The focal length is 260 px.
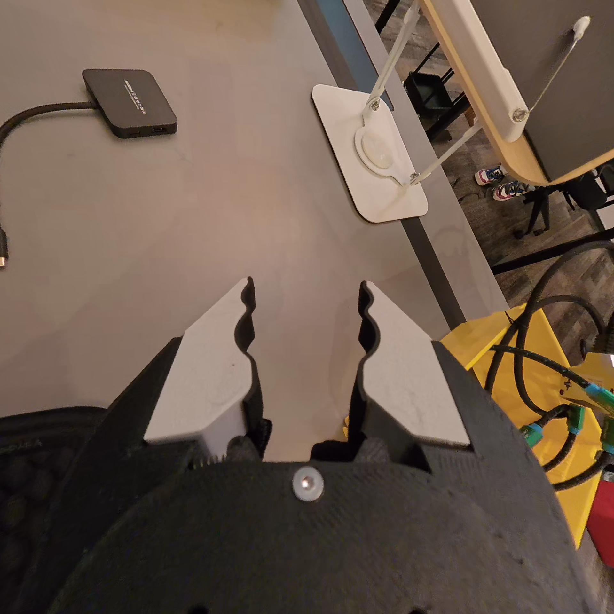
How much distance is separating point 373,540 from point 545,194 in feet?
9.154

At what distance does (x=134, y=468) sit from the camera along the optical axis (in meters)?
0.055

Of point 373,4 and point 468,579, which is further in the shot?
point 373,4

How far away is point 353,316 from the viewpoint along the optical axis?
0.323 m

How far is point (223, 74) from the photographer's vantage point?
317mm

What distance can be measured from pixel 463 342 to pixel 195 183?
0.356 m

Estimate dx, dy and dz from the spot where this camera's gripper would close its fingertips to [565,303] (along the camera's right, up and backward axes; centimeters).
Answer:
(227.6, 1.2, -211.5)

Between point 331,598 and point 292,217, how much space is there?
1.043 ft

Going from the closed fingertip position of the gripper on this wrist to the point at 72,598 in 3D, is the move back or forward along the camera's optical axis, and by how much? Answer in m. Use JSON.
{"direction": "back", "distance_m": 0.115}

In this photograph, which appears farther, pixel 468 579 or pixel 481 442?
pixel 481 442

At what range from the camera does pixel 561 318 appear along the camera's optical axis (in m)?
2.177

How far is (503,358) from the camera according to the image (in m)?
0.375

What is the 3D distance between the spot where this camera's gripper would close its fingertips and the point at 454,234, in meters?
0.430

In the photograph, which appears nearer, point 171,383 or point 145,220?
point 171,383

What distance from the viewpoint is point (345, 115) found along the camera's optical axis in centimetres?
39.6

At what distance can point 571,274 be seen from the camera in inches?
97.66

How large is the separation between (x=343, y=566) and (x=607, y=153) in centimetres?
38.9

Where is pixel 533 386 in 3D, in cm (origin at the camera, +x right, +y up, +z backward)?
(31.4, -11.0, -35.8)

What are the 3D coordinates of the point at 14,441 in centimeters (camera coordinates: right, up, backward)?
(-18.2, -8.4, -16.1)

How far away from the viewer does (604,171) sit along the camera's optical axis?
6.225ft

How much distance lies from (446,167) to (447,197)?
5.801 feet

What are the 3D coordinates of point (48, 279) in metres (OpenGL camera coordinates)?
(-0.200, 0.021, -0.199)

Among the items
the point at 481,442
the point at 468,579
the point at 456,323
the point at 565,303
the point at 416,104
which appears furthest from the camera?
the point at 565,303

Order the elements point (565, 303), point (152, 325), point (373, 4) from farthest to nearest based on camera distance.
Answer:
1. point (565, 303)
2. point (373, 4)
3. point (152, 325)

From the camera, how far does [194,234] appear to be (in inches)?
10.13

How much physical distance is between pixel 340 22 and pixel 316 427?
2.151 feet

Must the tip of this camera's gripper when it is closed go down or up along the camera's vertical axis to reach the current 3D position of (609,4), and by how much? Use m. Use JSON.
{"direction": "up", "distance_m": 0.248}
